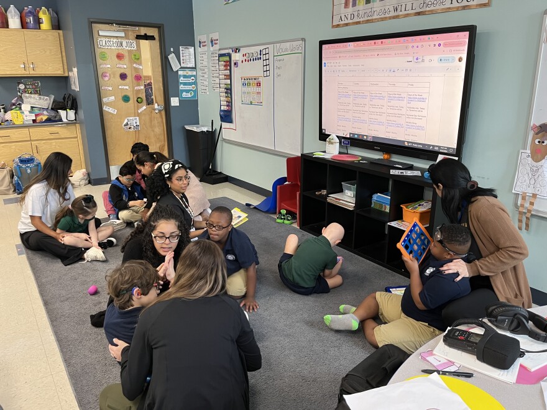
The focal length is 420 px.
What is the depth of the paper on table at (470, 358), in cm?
123.6
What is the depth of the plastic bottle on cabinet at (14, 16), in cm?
553.5
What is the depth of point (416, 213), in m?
3.184
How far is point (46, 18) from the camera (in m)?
5.719
